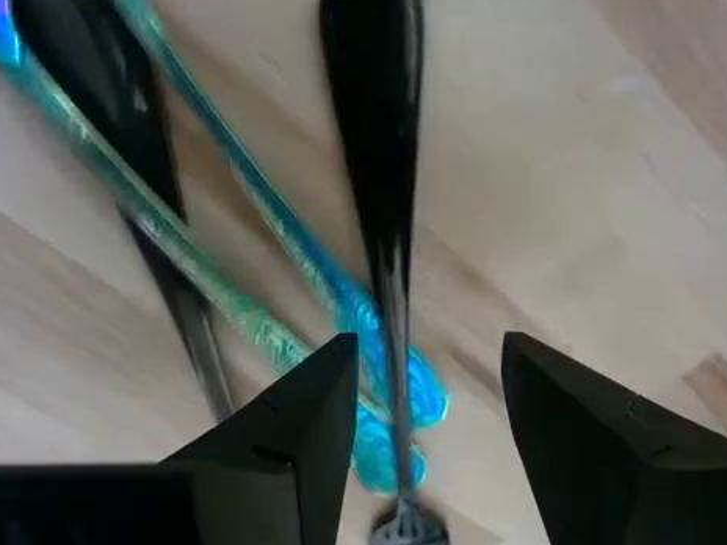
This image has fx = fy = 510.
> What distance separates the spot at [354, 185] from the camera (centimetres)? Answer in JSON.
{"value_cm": 11.1}
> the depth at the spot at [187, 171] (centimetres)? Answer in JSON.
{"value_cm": 11.1}
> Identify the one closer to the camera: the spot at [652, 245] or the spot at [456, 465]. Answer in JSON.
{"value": "spot at [652, 245]"}
